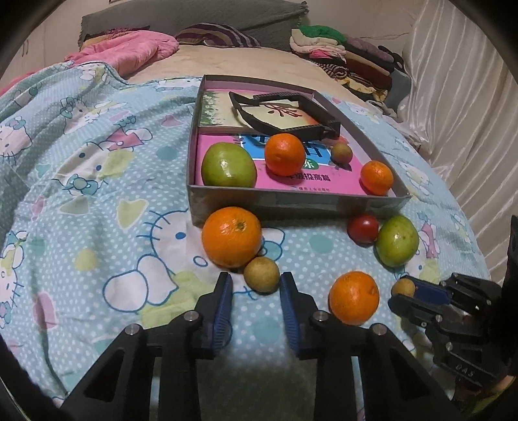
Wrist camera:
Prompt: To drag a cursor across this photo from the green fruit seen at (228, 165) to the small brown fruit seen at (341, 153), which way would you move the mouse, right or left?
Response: right

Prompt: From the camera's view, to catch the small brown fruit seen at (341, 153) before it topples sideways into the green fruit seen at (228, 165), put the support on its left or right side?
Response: left

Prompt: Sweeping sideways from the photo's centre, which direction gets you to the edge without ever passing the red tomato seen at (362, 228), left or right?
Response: left

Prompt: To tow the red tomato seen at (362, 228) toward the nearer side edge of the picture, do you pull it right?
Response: yes

